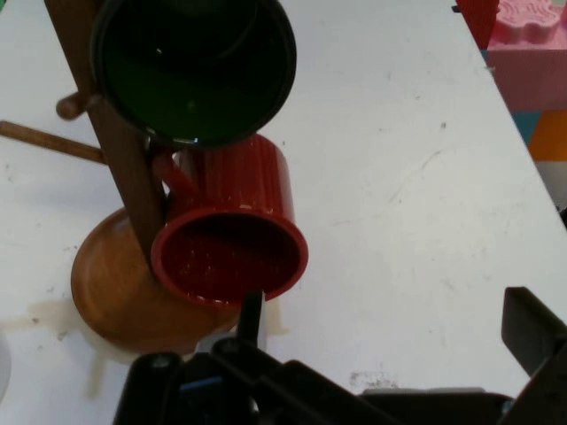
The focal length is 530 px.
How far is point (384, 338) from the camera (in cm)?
39.6
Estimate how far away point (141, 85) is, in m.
0.271
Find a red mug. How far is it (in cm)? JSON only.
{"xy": [229, 241], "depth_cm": 40.8}
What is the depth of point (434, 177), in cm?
49.6
